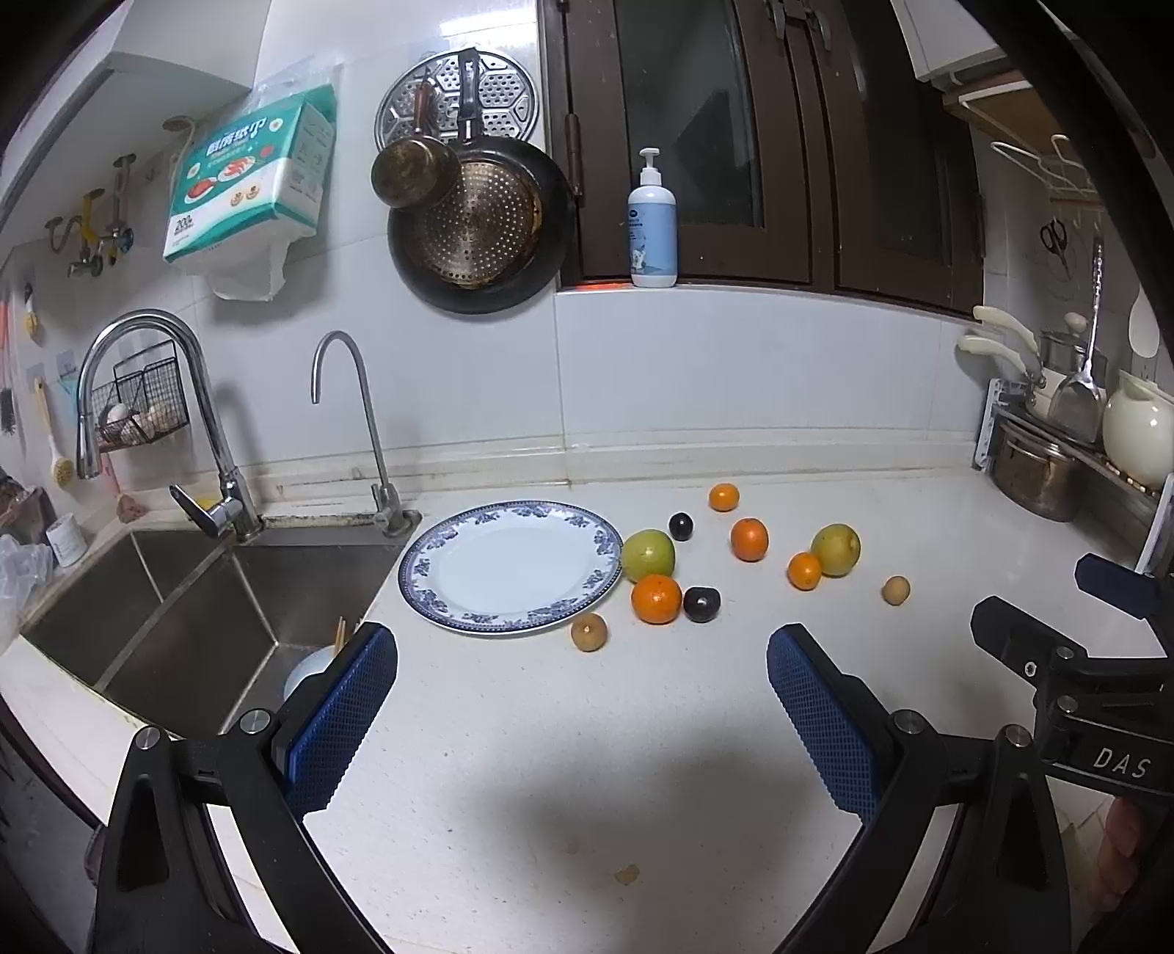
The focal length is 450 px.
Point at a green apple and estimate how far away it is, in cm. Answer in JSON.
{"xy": [648, 555], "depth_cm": 37.5}
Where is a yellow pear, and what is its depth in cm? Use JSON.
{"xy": [835, 549], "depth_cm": 36.0}
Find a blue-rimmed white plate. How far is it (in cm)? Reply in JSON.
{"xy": [470, 621], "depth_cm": 34.9}
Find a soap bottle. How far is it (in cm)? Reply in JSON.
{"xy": [651, 221], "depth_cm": 46.3}
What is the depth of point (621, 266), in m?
0.544
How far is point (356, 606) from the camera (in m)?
0.556
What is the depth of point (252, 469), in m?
0.606
